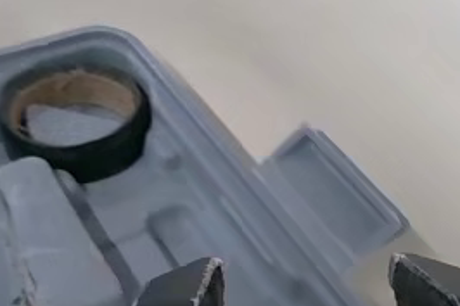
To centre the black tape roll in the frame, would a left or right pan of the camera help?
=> left
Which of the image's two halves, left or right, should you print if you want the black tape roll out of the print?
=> right
